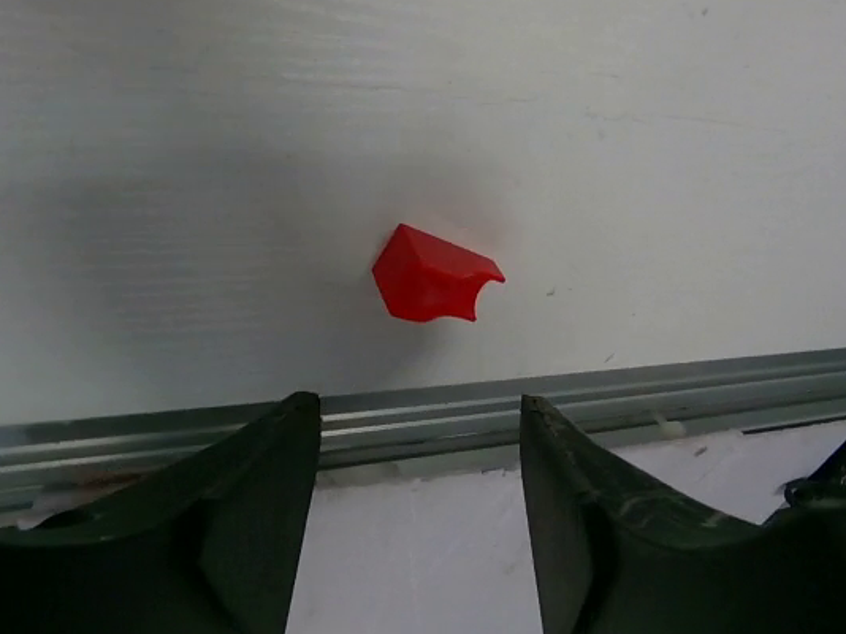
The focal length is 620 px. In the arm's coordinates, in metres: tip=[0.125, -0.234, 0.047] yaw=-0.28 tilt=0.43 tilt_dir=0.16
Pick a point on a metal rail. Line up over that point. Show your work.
Metal rail: at (658, 395)
Where the gripper would land: (371, 318)
Offset right in the picture ≈ 0.115 m
Offset up in the picture ≈ -0.072 m
Picture right, in the arm's axes = (cos(yaw), sin(yaw)) = (cos(-0.28), sin(-0.28)) = (0.961, -0.276)
Picture up, in the arm's axes = (-sin(yaw), cos(yaw)) = (0.276, 0.961)
Move = offset right × picture right + offset up × picture up = 0.115 × (0.961, -0.276) + (-0.072) × (0.276, 0.961) = (0.091, -0.101) m
Target = tip + move = (0.125, -0.234) + (0.091, -0.101) = (0.216, -0.335) m
Length of the move = √(0.091² + (-0.101)²) = 0.136 m
Lined up before moving (within 0.02 m)? 0.136 ≥ 0.02, so no
